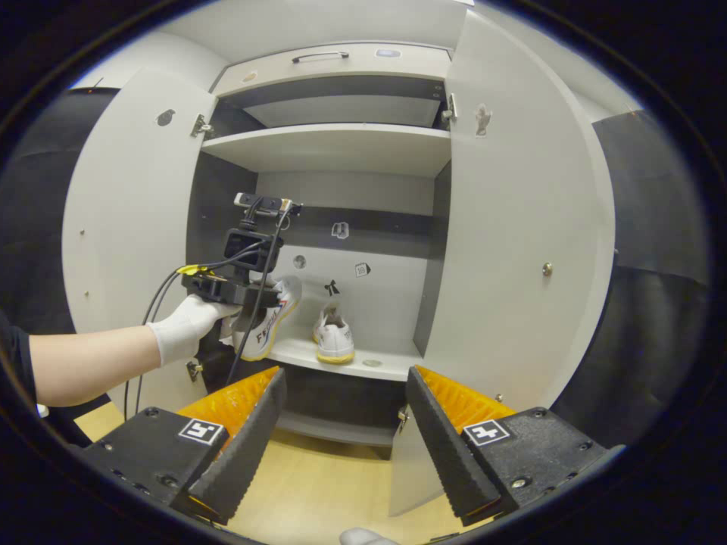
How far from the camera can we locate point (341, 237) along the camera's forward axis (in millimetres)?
638

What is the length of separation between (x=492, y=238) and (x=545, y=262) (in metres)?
0.08

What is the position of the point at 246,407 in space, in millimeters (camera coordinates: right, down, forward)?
(-54, 73, 88)

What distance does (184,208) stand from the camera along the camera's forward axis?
361 mm

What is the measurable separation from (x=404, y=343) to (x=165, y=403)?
1.944 ft

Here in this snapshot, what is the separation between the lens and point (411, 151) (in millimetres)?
413

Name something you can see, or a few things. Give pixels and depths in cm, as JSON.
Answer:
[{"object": "shelf", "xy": [380, 365], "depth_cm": 40.8}, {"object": "cabinet", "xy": [327, 151], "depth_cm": 45.1}]

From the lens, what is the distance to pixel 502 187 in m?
0.17

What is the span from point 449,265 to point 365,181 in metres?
0.41

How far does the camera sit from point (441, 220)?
49.5cm

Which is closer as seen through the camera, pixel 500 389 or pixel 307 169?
pixel 500 389

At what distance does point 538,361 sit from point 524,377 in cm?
1.7

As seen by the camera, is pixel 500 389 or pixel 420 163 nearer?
pixel 500 389

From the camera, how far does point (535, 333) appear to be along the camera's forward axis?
0.11 meters

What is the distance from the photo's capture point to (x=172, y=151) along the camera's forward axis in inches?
11.01

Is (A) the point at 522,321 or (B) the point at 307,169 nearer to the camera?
(A) the point at 522,321

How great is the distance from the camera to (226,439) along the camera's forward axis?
59 millimetres

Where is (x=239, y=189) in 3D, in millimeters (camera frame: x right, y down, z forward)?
(-325, -255, 552)
